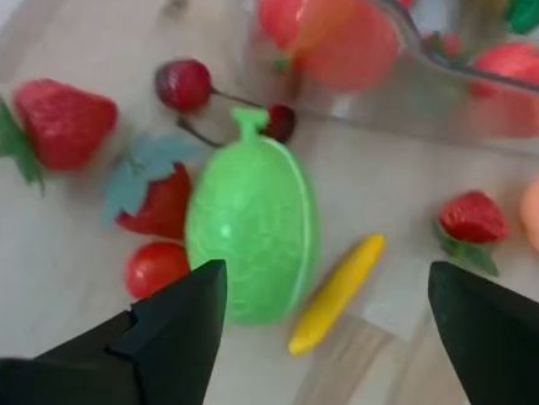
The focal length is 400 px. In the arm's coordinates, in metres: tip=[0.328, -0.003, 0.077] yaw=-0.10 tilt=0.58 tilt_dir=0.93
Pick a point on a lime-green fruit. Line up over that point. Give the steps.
Lime-green fruit: at (253, 222)
Where the gripper would land: (293, 274)
Gap right in the image: about -0.015 m
Gap up in the image: about 0.017 m
Image right, in the arm's axes = (cos(yaw), sin(yaw)) = (cos(-0.10), sin(-0.10)) = (0.995, -0.100)
Image up, in the arm's axes = (-sin(yaw), cos(yaw)) = (0.100, 0.995)
Move = gap right * image right + gap up * image up = -0.015 * (0.995, -0.100) + 0.017 * (0.100, 0.995) = (-0.013, 0.018) m
Target = tip + move = (0.328, -0.003) + (-0.013, 0.018) = (0.315, 0.015) m
Distance to move = sqrt((-0.013)^2 + 0.018^2) = 0.022 m
Lined up to begin with (within 0.02 m)? 0.022 >= 0.02, so no
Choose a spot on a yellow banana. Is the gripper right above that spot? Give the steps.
Yellow banana: at (336, 289)
Where the gripper would land: (293, 274)
Gap right in the image: about 0.032 m
Gap up in the image: about -0.008 m
Image right, in the arm's axes = (cos(yaw), sin(yaw)) = (cos(-0.10), sin(-0.10)) = (0.995, -0.100)
Image up, in the arm's axes = (-sin(yaw), cos(yaw)) = (0.100, 0.995)
Move = gap right * image right + gap up * image up = 0.032 * (0.995, -0.100) + (-0.008) * (0.100, 0.995) = (0.031, -0.011) m
Target = tip + move = (0.328, -0.003) + (0.031, -0.011) = (0.359, -0.014) m
Distance to move = sqrt(0.031^2 + (-0.011)^2) = 0.033 m
Lined up (within 0.02 m)? 0.033 >= 0.02, so no
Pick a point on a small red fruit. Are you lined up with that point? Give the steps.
Small red fruit: at (153, 268)
Where the gripper would land: (293, 274)
Gap right in the image: about -0.046 m
Gap up in the image: about 0.001 m
Image right, in the arm's axes = (cos(yaw), sin(yaw)) = (cos(-0.10), sin(-0.10)) = (0.995, -0.100)
Image up, in the arm's axes = (-sin(yaw), cos(yaw)) = (0.100, 0.995)
Move = gap right * image right + gap up * image up = -0.046 * (0.995, -0.100) + 0.001 * (0.100, 0.995) = (-0.046, 0.006) m
Target = tip + move = (0.328, -0.003) + (-0.046, 0.006) = (0.282, 0.003) m
Distance to move = sqrt((-0.046)^2 + 0.006^2) = 0.046 m
Lined up (within 0.02 m)? 0.046 >= 0.02, so no
